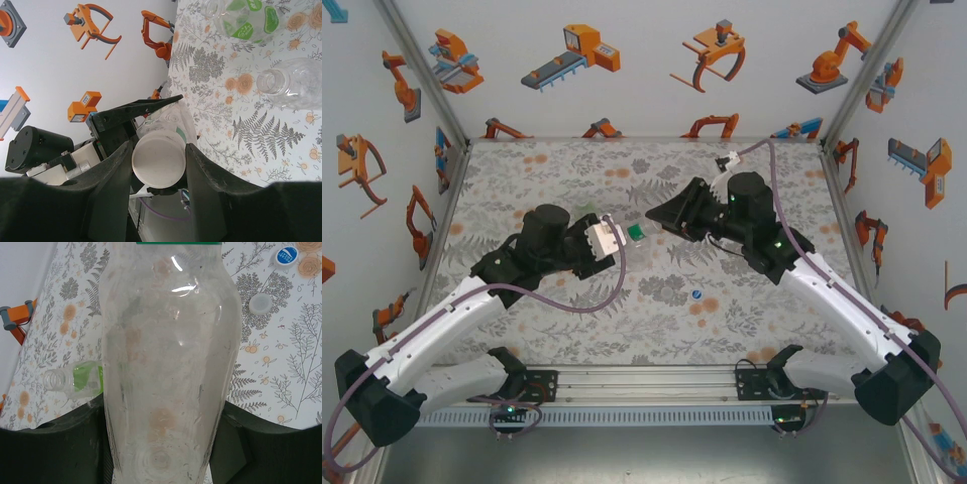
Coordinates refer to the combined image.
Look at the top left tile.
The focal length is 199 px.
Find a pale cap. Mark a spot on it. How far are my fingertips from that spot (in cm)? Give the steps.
Where the fingertips would meet: pixel (159, 145), depth: about 14.9 cm
Pale cap: pixel (159, 158), depth: about 14.0 cm
Ahead = object depth - fingertip depth = 14.0 - 14.9 = -0.9 cm
Right of the fingertips: about 0.0 cm
Down from the fingertips: about 0.8 cm
Distance = sqrt(ahead^2 + right^2 + down^2) = sqrt((-0.9)^2 + 0.0^2 + 0.8^2) = 1.2 cm
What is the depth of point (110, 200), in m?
0.083
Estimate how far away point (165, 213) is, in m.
0.779
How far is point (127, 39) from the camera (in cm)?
72.3
